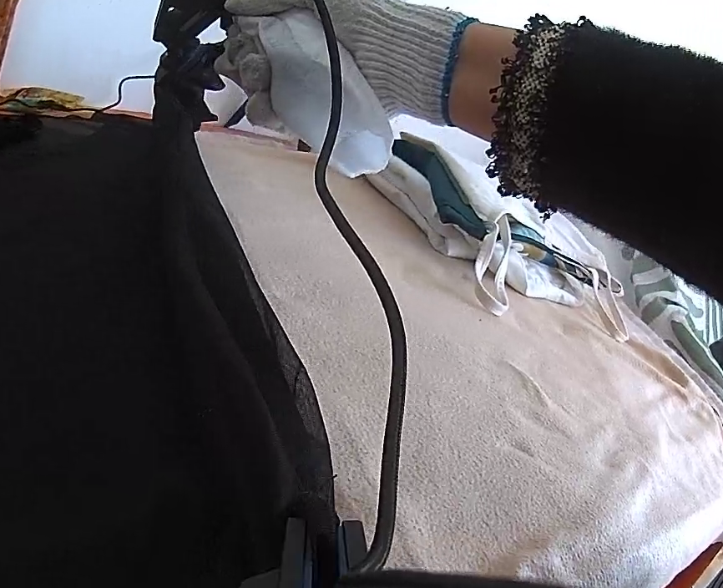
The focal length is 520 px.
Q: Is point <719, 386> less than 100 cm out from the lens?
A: Yes.
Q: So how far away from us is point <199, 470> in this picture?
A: 15.6 cm.
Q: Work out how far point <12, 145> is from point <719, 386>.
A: 89.3 cm.
